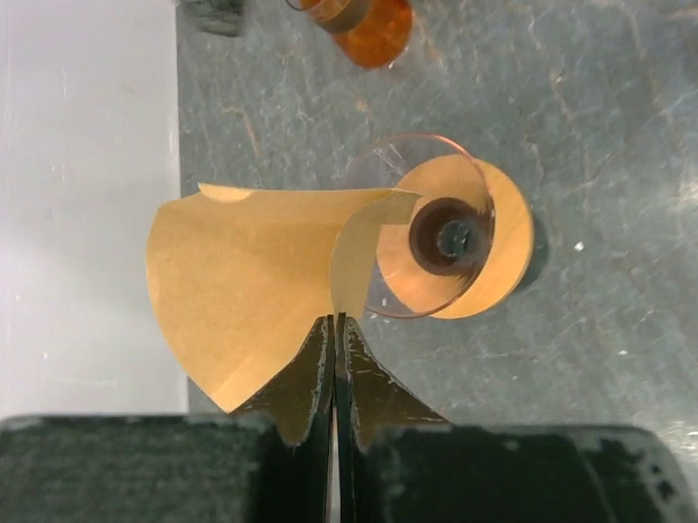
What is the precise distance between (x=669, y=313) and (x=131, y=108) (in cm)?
71.0

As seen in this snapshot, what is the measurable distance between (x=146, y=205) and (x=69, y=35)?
243mm

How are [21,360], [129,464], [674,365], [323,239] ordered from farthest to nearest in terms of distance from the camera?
[21,360] > [674,365] > [323,239] > [129,464]

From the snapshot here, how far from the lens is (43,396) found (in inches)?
22.62

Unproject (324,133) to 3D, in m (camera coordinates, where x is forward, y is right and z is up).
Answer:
(0.606, -0.031, 0.159)

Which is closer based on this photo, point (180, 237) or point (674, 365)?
point (180, 237)

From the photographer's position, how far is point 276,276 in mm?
150

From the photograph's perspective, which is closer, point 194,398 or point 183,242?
point 183,242

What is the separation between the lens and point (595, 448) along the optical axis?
0.03 metres

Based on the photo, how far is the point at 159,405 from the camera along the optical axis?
697 mm

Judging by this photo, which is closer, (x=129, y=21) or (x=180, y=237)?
(x=180, y=237)

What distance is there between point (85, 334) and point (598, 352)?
0.59 metres

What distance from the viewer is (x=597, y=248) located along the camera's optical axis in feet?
1.42

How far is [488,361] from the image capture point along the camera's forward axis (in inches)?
18.99

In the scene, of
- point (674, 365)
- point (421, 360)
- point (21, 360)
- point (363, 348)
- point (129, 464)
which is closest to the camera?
point (129, 464)

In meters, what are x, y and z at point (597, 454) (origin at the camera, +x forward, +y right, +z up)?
(0.032, 0.016, -0.013)

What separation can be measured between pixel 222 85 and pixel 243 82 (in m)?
0.04

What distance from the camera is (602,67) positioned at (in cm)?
43.9

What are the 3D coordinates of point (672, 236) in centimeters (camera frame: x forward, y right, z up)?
(40.4, 26.8, 2.1)

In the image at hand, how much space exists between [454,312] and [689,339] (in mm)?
205

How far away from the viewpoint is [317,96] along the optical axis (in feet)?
2.02

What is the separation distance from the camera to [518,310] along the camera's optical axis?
1.539ft

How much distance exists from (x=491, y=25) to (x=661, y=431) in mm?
409
